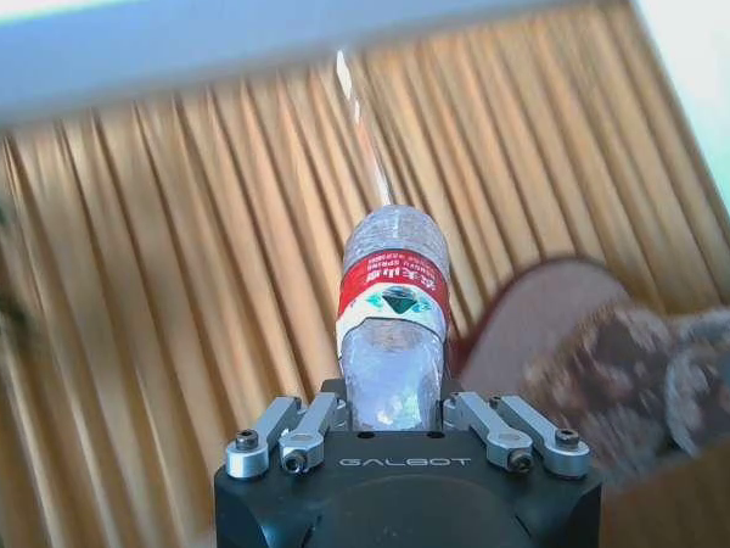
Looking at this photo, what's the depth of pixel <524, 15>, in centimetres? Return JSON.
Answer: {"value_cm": 266.5}
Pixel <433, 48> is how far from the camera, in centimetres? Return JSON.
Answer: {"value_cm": 255.9}
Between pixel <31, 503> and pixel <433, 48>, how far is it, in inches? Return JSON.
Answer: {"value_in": 110.4}
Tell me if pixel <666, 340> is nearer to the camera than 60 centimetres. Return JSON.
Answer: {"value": false}
